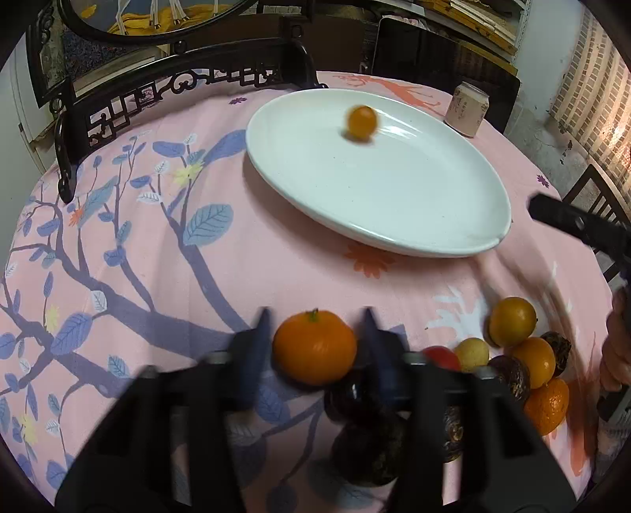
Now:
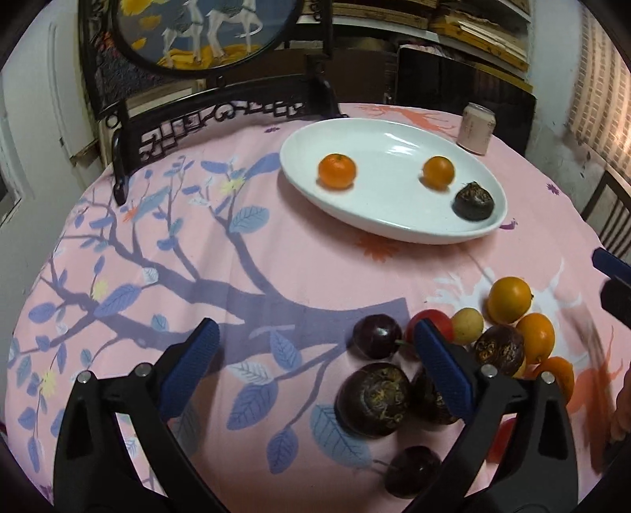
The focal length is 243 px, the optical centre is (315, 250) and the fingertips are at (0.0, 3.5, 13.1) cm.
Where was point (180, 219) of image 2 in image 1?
[128, 222]
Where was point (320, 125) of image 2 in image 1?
[295, 97]
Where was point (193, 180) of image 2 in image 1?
[143, 168]
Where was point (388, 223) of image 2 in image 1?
[383, 237]
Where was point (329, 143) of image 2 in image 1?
[306, 118]
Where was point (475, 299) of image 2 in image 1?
[476, 318]
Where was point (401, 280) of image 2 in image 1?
[398, 301]
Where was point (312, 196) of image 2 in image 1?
[289, 195]
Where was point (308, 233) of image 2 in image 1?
[283, 241]
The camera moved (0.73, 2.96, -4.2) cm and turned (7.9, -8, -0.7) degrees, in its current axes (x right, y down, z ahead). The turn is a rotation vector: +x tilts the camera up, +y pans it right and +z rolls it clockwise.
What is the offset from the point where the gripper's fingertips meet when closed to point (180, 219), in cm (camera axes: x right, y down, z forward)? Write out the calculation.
In image 1: (128, 222)
Lens distortion: significant, but it mostly cancels in the depth
With the camera's turn undone = (128, 222) rotated by (-7.9, 8, 0.7) degrees = (178, 255)
Disparity in y = 255 − 219 = 36 px
Pixels from centre = 255 − 250 = 5 px
Depth = (focal length × move down − pixels from centre × move ahead) ÷ disparity = (243 × 2.96 − 5 × (-4.2)) ÷ 36 = (719.28 − (-21)) ÷ 36 = 740.28 ÷ 36 = 20.6 cm
Right of the camera ≈ -12.9 cm
Down from the camera ≈ -3.0 cm
From the fingertips = (right, down, depth) − fingertips = (-12.9, -3.0, 20.6) − (0.0, 3.5, 13.1) = (-12.9, -6.5, 7.5) cm
Would closing now pinch that exact spot? no
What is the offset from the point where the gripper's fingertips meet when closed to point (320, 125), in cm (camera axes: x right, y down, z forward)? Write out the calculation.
In image 1: (295, 97)
Lens distortion: too large to triangulate
Depth ≈ 29.5 cm
Right of the camera ≈ 0.7 cm
Down from the camera ≈ -16.8 cm
From the fingertips = (right, down, depth) − fingertips = (0.7, -16.8, 29.5) − (0.0, 3.5, 13.1) = (0.7, -20.3, 16.4) cm
Would closing now pinch that exact spot? no
